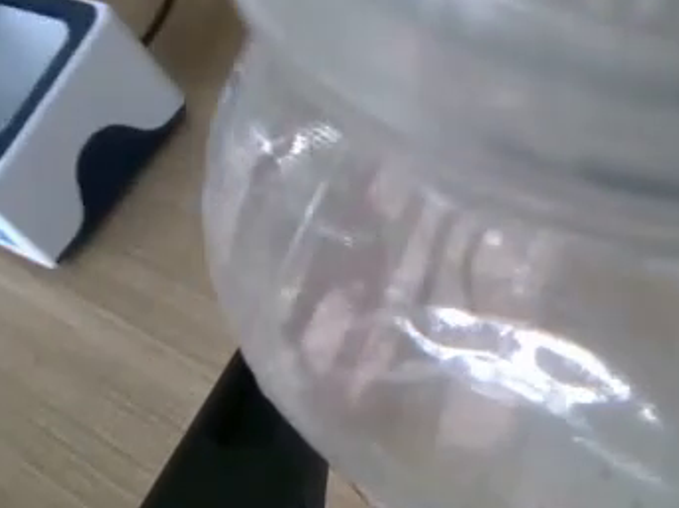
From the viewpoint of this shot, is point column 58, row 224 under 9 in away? nope
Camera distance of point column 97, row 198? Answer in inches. 13.9 in
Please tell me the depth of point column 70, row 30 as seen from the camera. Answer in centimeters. 33.3 cm
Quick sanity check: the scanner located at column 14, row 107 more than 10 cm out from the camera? yep
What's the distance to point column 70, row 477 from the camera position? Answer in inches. 11.6 in
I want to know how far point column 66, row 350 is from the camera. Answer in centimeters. 33.7 cm
